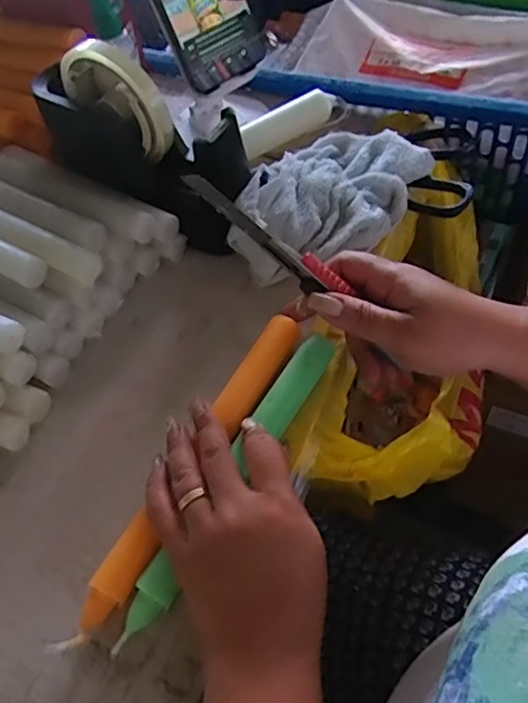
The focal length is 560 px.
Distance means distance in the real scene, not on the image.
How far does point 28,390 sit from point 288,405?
0.179m

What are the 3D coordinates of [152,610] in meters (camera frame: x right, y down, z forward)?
(-0.060, 0.138, 0.300)

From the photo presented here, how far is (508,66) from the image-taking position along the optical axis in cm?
56.3

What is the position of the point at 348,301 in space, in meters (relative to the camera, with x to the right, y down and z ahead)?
(0.051, -0.030, 0.337)

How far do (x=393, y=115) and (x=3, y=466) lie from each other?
1.428ft

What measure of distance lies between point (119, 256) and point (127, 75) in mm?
126

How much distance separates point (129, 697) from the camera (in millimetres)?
294

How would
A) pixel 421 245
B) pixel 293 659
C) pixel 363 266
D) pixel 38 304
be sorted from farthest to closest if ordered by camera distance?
1. pixel 421 245
2. pixel 38 304
3. pixel 363 266
4. pixel 293 659

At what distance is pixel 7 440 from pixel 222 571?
0.184 meters

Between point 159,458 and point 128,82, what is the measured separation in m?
0.253

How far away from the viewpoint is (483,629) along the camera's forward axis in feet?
0.810

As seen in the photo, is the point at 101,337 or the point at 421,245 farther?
the point at 421,245

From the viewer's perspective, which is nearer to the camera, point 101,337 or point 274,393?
point 274,393

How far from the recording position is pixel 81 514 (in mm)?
354

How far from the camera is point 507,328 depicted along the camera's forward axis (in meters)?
0.324

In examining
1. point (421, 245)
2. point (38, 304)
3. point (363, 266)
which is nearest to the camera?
point (363, 266)

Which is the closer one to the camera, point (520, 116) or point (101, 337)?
point (101, 337)

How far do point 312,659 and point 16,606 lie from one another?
0.177m

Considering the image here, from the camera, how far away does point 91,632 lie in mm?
302

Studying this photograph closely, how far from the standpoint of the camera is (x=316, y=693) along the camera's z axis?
10.32 inches

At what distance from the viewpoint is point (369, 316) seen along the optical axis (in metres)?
0.330

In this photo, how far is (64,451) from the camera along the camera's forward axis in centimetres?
37.9

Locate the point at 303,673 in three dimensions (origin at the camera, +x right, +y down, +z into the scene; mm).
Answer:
(18, 150, 262)
